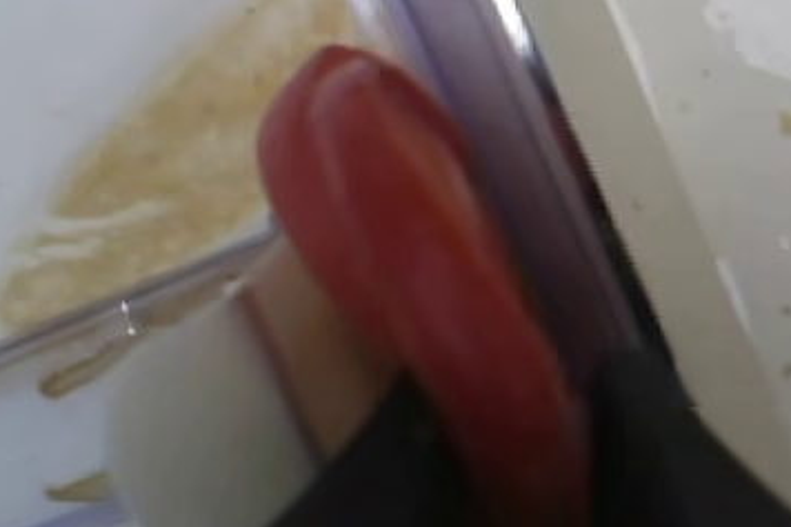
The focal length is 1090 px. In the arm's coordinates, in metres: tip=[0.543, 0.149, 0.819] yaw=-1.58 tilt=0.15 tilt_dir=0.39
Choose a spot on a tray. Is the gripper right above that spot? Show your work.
Tray: at (545, 118)
Spot straight below the gripper: (533, 429)
Error right in the image ~ 0.000 m
Error up in the image ~ 0.028 m
Image right, in the arm's axes = (cos(yaw), sin(yaw)) = (cos(-1.58), sin(-1.58)) = (-0.009, -1.000)
Image up, in the arm's axes = (-sin(yaw), cos(yaw)) = (1.000, -0.009)
Move = error right * image right + error up * image up = 0.000 * (-0.009, -1.000) + 0.028 * (1.000, -0.009) = (0.028, 0.000) m
Target = tip + move = (0.543, 0.149) + (0.028, 0.000) = (0.571, 0.149) m
Length of the move = sqrt(0.028**2 + 0.000**2) = 0.028 m
Lined up (within 0.02 m)? 0.028 >= 0.02, so no
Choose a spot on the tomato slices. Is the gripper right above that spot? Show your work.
Tomato slices: at (421, 343)
Spot straight below the gripper: (533, 429)
Error right in the image ~ -0.010 m
Error up in the image ~ 0.015 m
Image right, in the arm's axes = (cos(yaw), sin(yaw)) = (cos(-1.58), sin(-1.58)) = (-0.009, -1.000)
Image up, in the arm's axes = (-sin(yaw), cos(yaw)) = (1.000, -0.009)
Move = error right * image right + error up * image up = -0.010 * (-0.009, -1.000) + 0.015 * (1.000, -0.009) = (0.015, 0.010) m
Target = tip + move = (0.543, 0.149) + (0.015, 0.010) = (0.558, 0.159) m
Length of the move = sqrt(0.015**2 + 0.010**2) = 0.018 m
Lined up (within 0.02 m)? 0.018 < 0.02, so yes
